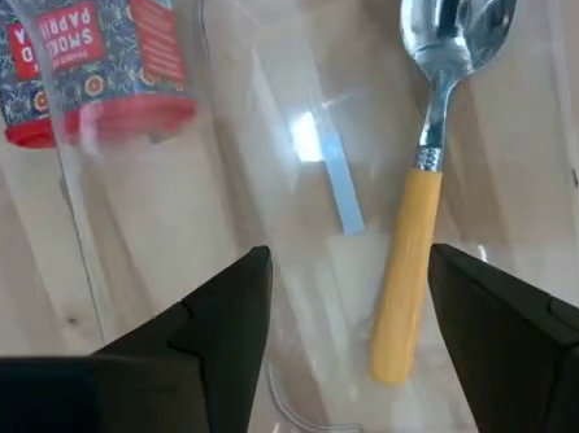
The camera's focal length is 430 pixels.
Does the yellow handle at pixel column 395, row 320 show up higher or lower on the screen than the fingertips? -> Lower
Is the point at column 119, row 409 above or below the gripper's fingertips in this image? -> Below
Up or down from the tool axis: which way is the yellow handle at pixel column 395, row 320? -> Down
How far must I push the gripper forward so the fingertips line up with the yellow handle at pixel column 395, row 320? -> 5.5 cm
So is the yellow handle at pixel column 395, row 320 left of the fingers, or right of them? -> Right
